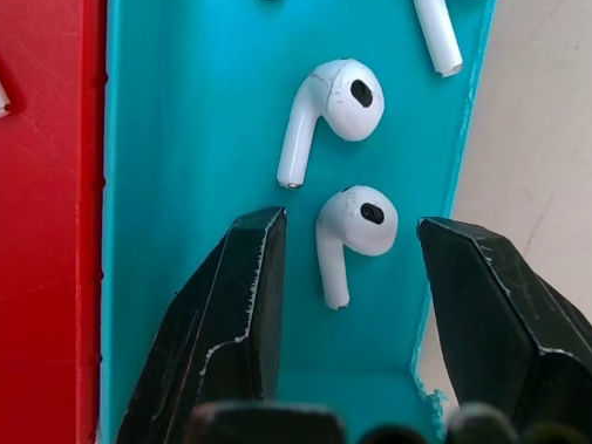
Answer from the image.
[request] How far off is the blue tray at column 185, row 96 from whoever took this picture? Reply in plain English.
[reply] That's 99 millimeters.
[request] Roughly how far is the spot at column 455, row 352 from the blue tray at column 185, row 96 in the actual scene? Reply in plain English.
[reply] It's about 75 millimeters.
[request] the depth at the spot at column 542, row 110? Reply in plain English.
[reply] Roughly 112 millimeters.
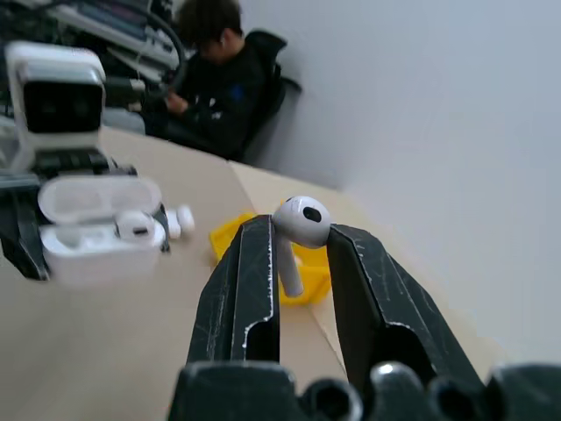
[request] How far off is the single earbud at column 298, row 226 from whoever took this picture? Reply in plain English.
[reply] That's 93 millimeters.
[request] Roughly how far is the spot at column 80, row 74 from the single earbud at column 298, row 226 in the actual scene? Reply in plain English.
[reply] It's about 163 millimeters.
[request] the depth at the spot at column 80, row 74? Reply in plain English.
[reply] Roughly 184 millimeters.
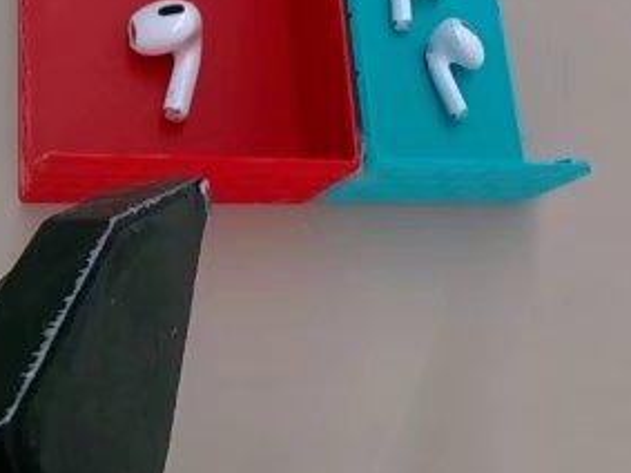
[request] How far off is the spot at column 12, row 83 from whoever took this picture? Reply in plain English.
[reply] That's 221 millimeters.
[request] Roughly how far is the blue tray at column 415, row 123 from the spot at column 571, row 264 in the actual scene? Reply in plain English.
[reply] It's about 69 millimeters.
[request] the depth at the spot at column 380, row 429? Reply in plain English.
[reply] Roughly 238 millimeters.
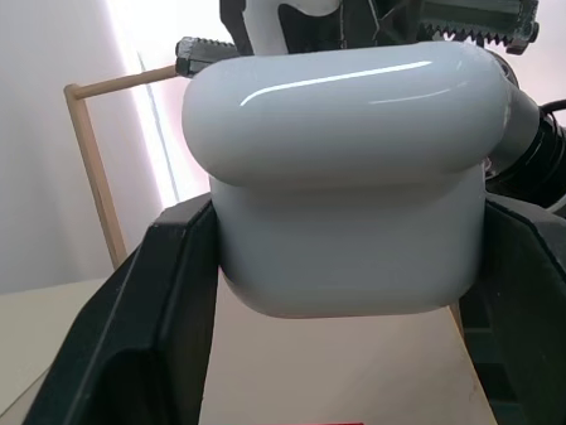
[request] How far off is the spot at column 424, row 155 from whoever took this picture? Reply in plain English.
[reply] That's 73 millimeters.
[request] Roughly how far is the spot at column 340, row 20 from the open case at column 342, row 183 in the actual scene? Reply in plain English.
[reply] It's about 31 millimeters.
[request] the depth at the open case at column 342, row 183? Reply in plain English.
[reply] Roughly 78 millimeters.
